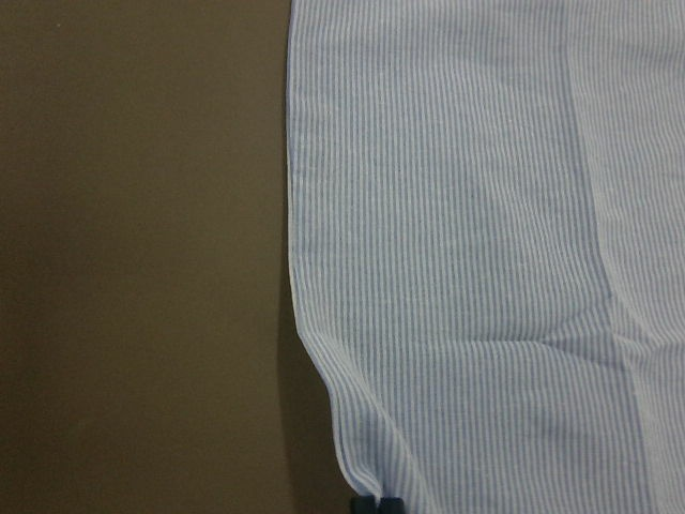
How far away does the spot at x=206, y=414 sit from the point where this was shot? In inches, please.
7.0 inches
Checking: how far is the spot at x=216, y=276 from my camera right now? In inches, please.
7.5 inches
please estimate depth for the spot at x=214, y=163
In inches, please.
8.0 inches
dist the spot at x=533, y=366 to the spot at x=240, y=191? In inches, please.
5.3 inches
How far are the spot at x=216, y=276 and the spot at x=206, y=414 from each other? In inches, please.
2.0 inches
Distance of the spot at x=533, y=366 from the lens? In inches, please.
7.7 inches
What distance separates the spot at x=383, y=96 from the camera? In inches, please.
8.7 inches
